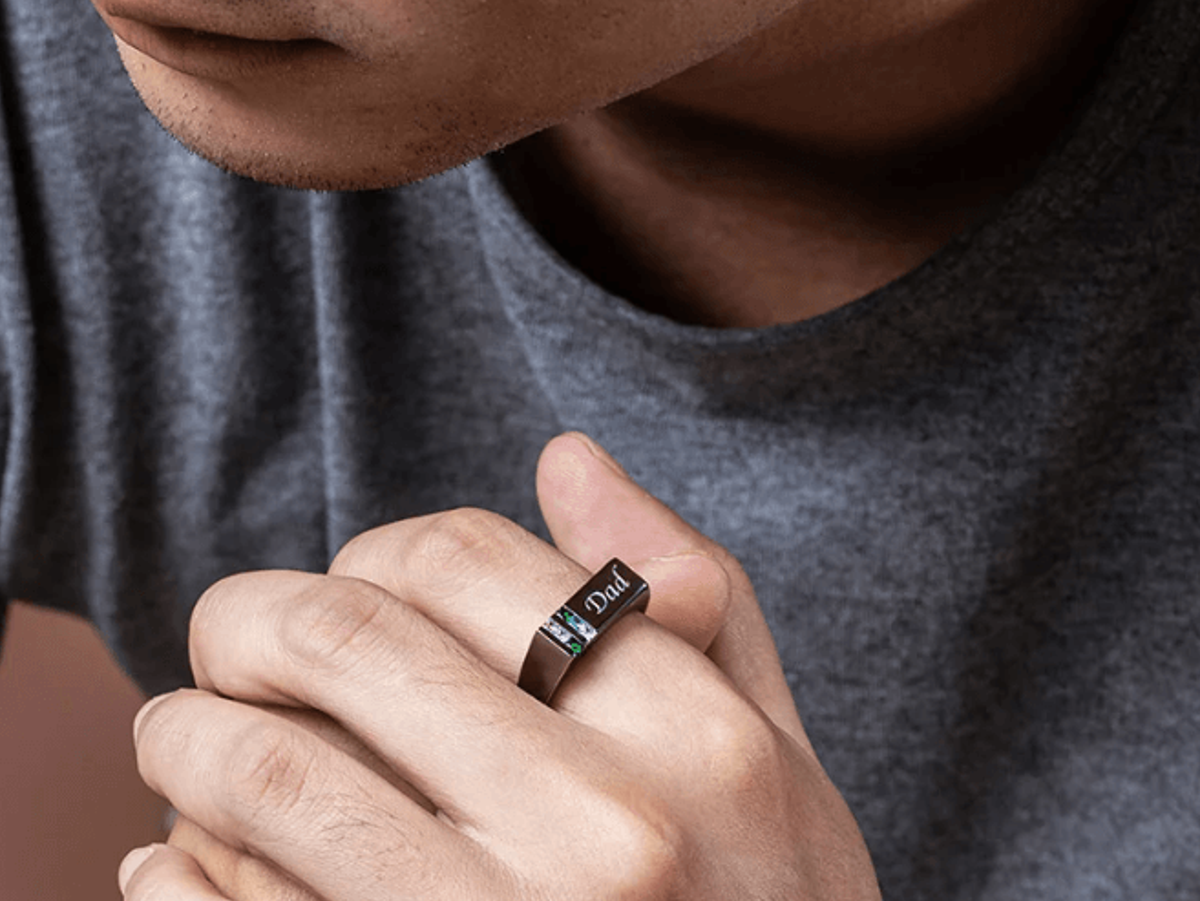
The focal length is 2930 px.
Which one is less deep in the scene, pixel [369, 397] or pixel [336, 19]?
Answer: pixel [336, 19]
Give me the range from the camera to pixel [631, 600].
Answer: ~35.9 centimeters
In this image, is the black ring over 18 centimeters away from the camera? Write 1 for yes and 0 for no.
Answer: 1
